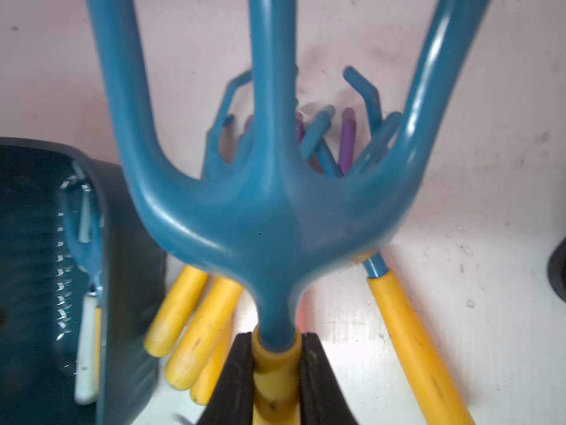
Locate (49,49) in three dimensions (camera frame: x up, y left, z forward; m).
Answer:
(0.154, 0.237, 0.240)

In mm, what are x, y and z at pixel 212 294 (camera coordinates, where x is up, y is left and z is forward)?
(-56, 52, 176)

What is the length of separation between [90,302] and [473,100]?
0.351 metres

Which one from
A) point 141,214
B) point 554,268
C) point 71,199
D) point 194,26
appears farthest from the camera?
point 71,199

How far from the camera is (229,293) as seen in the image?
0.570 ft

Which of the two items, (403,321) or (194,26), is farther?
(194,26)

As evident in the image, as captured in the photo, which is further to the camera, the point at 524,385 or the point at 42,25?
the point at 42,25

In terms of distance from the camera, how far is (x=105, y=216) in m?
0.157

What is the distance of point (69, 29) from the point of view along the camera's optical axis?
0.230 metres

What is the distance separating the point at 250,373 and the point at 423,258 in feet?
0.439

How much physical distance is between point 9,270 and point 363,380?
341mm

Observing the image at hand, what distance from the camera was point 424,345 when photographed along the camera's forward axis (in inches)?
5.48

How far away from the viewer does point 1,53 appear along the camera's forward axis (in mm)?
261

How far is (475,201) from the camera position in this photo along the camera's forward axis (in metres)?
0.145

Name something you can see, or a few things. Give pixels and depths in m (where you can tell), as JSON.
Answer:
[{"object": "rake", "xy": [266, 227]}, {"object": "box", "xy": [1, 183], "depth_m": 0.221}]

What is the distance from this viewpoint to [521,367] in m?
0.145

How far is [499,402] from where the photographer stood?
0.491ft

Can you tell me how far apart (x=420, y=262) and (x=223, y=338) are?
155mm
